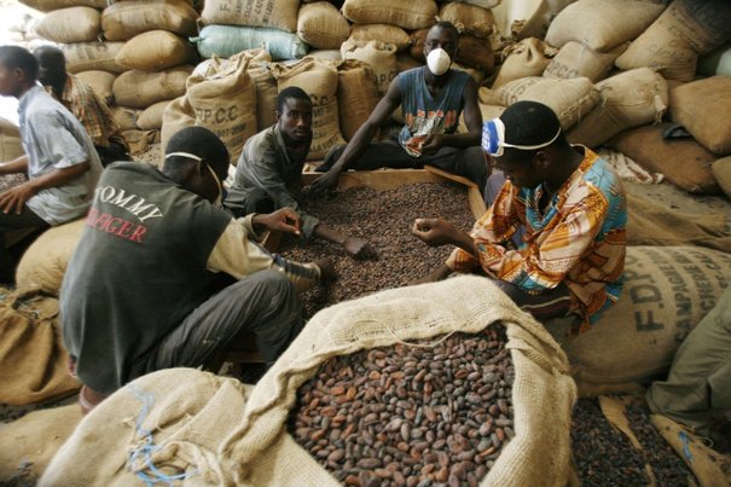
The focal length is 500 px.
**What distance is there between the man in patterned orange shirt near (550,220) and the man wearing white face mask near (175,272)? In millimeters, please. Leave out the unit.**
1282

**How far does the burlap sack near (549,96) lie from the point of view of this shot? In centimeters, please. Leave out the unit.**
316.9

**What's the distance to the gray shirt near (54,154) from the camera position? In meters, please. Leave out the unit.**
2.376

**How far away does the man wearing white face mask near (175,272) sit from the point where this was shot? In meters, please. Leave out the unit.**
1.669

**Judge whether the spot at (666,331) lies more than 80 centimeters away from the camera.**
Yes.

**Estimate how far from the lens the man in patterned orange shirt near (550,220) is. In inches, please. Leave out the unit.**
68.6

